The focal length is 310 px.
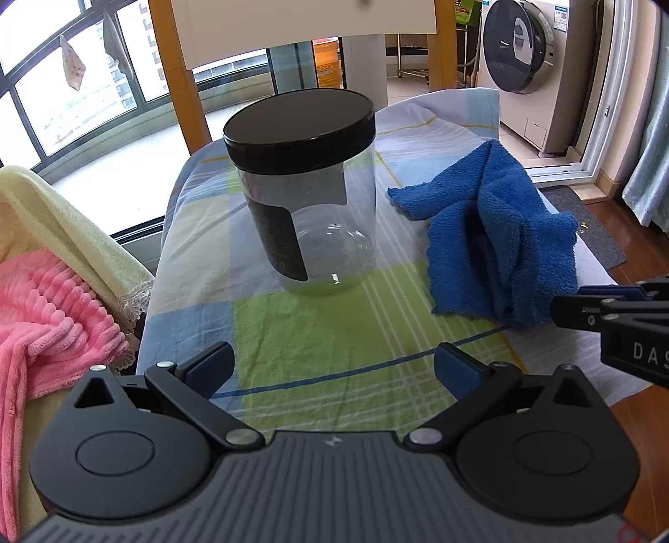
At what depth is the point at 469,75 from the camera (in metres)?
1.666

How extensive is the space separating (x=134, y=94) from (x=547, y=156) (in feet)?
8.914

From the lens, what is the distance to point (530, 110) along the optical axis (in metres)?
1.099

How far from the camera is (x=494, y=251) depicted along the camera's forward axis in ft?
0.623

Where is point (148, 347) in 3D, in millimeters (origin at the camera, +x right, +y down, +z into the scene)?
(-147, 60, 212)

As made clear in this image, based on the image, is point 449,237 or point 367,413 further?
point 449,237

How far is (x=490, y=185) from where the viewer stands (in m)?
0.205

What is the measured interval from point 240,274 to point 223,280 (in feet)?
0.049

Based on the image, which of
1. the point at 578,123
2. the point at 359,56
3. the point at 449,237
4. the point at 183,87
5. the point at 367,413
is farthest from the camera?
the point at 578,123

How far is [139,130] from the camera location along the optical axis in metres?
1.914

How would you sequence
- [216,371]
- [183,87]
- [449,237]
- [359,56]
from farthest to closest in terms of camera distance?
[359,56], [183,87], [449,237], [216,371]

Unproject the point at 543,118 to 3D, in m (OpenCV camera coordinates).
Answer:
(0.937, -0.690, 1.039)

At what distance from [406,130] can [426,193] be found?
0.169 m

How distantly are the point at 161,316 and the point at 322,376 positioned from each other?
146 millimetres

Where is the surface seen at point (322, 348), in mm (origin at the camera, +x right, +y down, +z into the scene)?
(-8, 50, 202)

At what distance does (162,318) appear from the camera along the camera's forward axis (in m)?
0.229

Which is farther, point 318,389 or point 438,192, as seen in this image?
point 438,192

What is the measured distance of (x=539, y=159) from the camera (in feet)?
3.703

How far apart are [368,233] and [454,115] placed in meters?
0.294

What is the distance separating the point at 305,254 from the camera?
0.193 metres

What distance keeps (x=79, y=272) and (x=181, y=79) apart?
1.114 feet

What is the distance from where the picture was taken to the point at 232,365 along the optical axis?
139 millimetres

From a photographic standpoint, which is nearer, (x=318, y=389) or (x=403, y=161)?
(x=318, y=389)
